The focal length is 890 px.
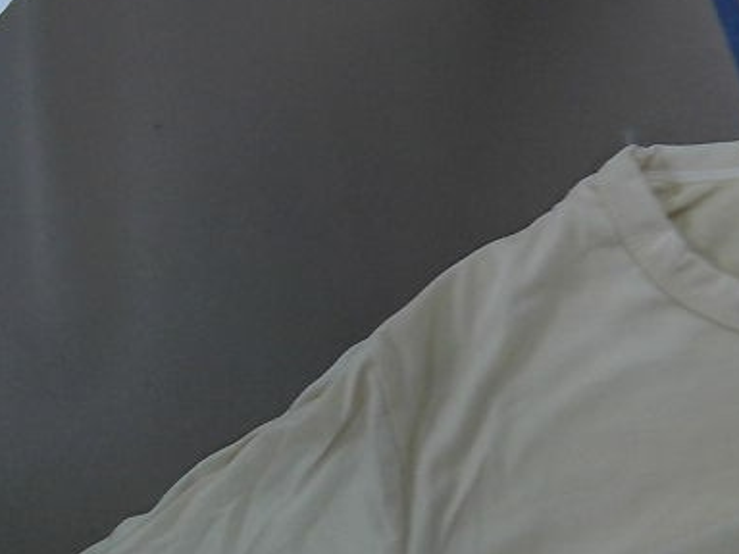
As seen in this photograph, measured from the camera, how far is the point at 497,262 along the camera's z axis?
36.0 centimetres

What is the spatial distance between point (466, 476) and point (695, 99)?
174 mm

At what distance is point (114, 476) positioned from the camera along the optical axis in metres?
0.414

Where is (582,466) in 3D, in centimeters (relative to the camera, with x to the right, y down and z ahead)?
(7.8, 6.9, 32.6)

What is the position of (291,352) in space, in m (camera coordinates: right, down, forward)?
(-0.034, 0.033, 0.394)

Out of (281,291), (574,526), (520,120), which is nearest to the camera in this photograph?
(574,526)

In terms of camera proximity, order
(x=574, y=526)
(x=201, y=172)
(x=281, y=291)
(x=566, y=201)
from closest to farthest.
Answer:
(x=574, y=526) → (x=566, y=201) → (x=281, y=291) → (x=201, y=172)

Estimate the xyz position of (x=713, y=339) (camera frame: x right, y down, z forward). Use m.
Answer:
(0.125, 0.023, 0.320)

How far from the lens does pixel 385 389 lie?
35.8 cm

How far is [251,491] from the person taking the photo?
380 millimetres

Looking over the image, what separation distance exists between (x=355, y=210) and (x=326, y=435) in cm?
10.0

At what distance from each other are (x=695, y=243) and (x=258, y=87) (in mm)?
224

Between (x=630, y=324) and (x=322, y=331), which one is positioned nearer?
(x=630, y=324)

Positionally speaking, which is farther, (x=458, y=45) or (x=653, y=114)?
(x=458, y=45)

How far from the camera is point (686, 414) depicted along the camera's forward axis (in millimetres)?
316

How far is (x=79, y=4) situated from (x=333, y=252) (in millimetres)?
237

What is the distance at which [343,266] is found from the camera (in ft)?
1.295

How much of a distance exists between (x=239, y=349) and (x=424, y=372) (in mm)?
92

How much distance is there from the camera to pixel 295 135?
0.424 m

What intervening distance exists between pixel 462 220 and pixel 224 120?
0.142 meters

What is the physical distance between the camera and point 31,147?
0.497m

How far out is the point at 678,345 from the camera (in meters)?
0.325

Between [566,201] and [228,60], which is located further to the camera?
[228,60]
